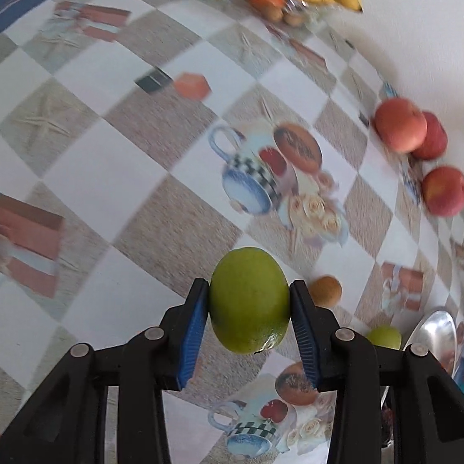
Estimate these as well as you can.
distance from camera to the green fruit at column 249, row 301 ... 3.8 inches
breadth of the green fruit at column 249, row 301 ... 1.3 inches
